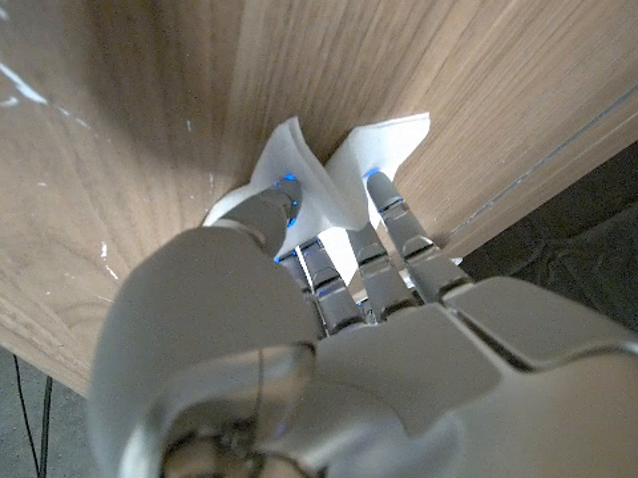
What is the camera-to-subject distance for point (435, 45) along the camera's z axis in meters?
0.108

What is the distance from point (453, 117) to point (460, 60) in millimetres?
31

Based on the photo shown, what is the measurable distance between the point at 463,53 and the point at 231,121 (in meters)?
0.090

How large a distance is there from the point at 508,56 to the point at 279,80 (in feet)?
0.326

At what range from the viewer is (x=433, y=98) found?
12.9cm

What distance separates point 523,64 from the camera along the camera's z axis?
136 mm

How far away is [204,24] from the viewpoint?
0.073m

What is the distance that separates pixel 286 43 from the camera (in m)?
0.085

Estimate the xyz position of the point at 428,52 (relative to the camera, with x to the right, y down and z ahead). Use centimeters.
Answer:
(3.9, -6.1, 10.9)

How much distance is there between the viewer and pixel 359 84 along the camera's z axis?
107mm

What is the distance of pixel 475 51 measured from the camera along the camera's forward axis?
11.7cm

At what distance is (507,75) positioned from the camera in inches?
5.39

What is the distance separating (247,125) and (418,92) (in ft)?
0.230

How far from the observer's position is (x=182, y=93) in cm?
8.5

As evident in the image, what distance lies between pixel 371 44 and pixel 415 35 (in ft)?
0.053

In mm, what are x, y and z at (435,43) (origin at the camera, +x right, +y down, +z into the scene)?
(41, -63, 107)

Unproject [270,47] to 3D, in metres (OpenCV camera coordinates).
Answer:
(-0.014, -0.050, 0.084)
